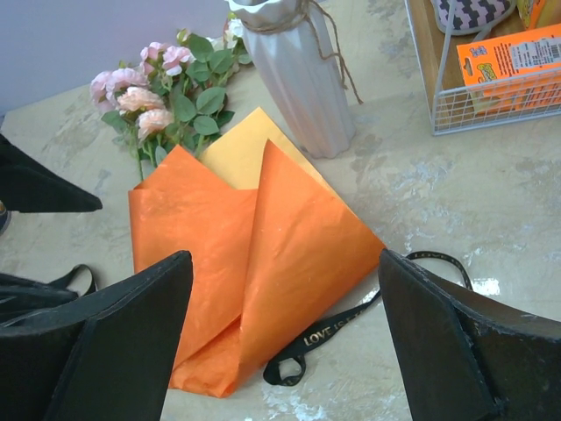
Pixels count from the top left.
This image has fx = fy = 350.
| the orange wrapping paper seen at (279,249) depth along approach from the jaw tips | 11.0cm |
